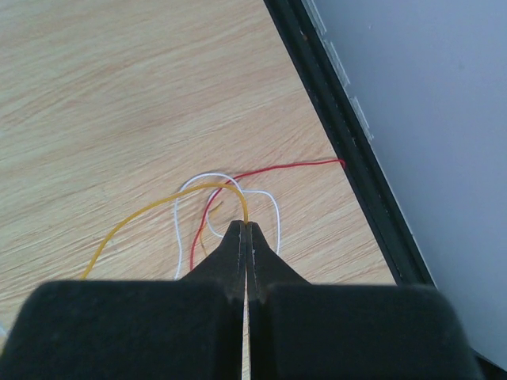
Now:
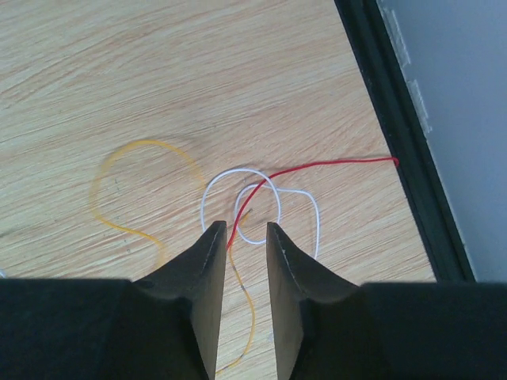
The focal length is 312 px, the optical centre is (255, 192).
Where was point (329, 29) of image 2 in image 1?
[278, 58]
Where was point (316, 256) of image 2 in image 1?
[279, 248]
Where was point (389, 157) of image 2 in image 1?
[336, 159]
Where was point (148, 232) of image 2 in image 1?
[133, 232]
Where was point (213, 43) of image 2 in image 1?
[182, 72]
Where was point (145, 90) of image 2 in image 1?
[126, 112]
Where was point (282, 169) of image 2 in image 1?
[246, 172]
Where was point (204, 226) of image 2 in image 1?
[182, 224]
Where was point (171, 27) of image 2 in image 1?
[147, 60]
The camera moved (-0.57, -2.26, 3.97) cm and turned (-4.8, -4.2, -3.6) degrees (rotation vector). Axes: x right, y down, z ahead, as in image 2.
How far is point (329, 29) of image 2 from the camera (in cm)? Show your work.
Same point in image 1: (278, 58)
Lens distortion: small
With the camera's turn undone = (278, 58) rotated by (4.8, 4.2, 3.6) degrees = (312, 27)
Parallax in x = 312 - 329 = -17 px
Pixels from centre = 312 - 255 = 57 px
Depth = (focal length · move right - pixels from centre · move ahead) / parallax = (312 · (-0.57) - 57 · 3.97) / (-17) = (-177.84 - 226.29) / (-17) = -404.13 / (-17) = 23.8 cm
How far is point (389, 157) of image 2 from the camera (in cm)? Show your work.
Same point in image 1: (336, 159)
Lens distortion: small
With the camera's turn undone = (336, 159) rotated by (4.8, 4.2, 3.6) degrees = (365, 137)
Parallax in x = 365 - 389 = -24 px
Pixels from centre = 365 - 255 = 110 px
Depth = (focal length · move right - pixels from centre · move ahead) / parallax = (312 · (-0.57) - 110 · 3.97) / (-24) = (-177.84 - 436.7) / (-24) = -614.54 / (-24) = 25.6 cm
